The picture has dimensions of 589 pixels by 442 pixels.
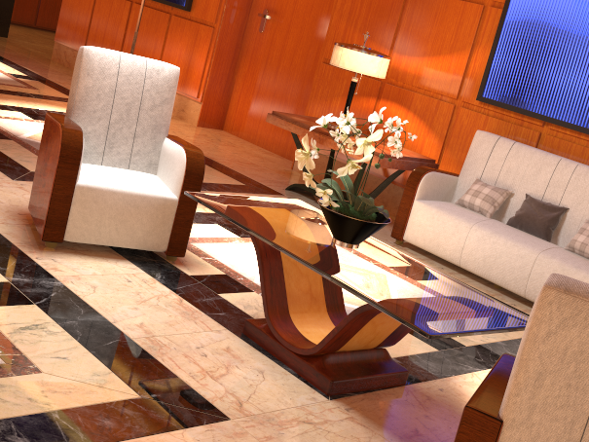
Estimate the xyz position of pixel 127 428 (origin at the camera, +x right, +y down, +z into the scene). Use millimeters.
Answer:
(-535, 664, 2817)

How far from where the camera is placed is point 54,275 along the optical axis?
3952 mm

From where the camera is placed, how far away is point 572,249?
5.48 m

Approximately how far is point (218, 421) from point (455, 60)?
4479mm

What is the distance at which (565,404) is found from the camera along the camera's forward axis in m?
2.08

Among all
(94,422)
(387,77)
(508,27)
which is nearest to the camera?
(94,422)

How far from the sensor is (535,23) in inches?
243

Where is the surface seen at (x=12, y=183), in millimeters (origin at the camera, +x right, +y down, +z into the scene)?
(-1686, -226, 5218)

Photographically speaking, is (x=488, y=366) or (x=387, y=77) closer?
(x=488, y=366)

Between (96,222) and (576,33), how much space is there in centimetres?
364

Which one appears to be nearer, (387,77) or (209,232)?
(209,232)

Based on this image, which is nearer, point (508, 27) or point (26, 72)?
point (508, 27)

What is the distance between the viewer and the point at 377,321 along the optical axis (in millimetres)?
3492

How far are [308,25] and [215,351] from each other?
5466mm

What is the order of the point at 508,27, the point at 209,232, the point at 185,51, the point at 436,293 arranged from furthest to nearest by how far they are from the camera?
the point at 185,51
the point at 508,27
the point at 209,232
the point at 436,293

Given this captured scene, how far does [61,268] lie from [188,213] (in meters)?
0.72

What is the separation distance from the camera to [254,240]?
12.5 feet

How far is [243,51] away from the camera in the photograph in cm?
911

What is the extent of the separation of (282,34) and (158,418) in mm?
6308

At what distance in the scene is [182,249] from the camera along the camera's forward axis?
14.9 ft

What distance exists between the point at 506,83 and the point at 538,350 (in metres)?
4.58

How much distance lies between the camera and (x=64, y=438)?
2672 millimetres

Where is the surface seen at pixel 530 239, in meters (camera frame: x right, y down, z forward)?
(1.54, 0.12, 5.58)
